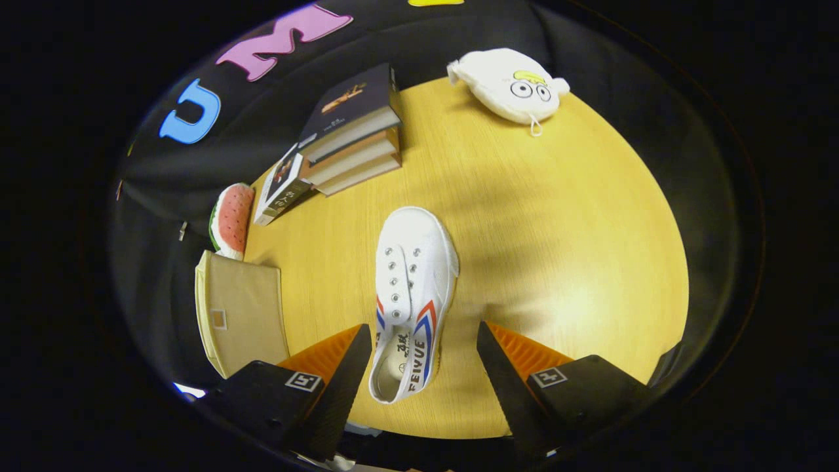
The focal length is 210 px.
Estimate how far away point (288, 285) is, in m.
0.371
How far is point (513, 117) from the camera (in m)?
0.235
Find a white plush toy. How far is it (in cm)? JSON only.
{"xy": [516, 94], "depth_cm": 20.1}
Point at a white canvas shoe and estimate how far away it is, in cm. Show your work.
Position in the image: (417, 267)
Endpoints: (377, 304), (448, 307)
Span in pixels = √((448 - 377)² + (307 - 304)²) = 71 px
Real span ≈ 7.4 cm
Depth = focal length · real span / span in pixels = 210 · 7.4 / 71 = 21.9 cm
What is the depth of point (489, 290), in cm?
22.6
